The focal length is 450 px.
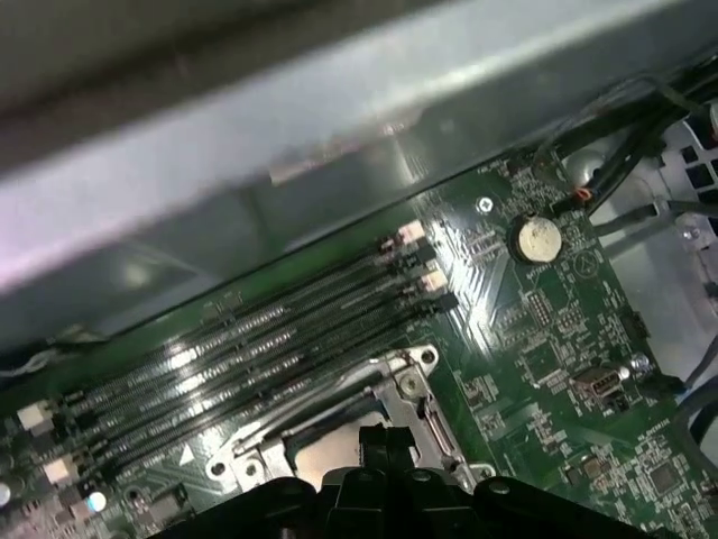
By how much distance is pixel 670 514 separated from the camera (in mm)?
200

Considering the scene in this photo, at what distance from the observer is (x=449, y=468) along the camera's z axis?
0.599 feet

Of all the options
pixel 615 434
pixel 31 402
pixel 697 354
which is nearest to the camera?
pixel 31 402

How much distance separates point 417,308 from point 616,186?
12.0cm

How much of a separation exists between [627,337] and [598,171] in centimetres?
8.1

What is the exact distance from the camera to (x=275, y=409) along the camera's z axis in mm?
177

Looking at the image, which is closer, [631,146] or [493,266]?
[493,266]

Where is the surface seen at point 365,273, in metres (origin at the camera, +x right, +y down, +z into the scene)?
(0.003, -0.001, 0.185)

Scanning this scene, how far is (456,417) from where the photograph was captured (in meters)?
0.189

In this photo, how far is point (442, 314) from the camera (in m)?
0.191

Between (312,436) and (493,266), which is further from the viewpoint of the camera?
(493,266)

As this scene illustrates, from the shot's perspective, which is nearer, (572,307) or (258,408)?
(258,408)

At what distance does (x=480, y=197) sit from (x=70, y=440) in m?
0.187

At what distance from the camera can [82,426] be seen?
16.1 cm

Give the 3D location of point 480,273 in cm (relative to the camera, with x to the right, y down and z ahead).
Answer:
(5.3, -0.1, 19.4)

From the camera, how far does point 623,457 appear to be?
0.653 feet

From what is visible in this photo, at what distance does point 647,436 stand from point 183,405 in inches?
8.06

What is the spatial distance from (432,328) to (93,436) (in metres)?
0.138

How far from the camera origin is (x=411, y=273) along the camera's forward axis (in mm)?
181

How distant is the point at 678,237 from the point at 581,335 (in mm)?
82

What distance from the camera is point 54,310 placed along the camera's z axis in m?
0.108

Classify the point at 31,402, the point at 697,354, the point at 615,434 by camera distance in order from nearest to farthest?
the point at 31,402
the point at 615,434
the point at 697,354

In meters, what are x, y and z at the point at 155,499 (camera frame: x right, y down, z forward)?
(-0.078, 0.086, 0.168)
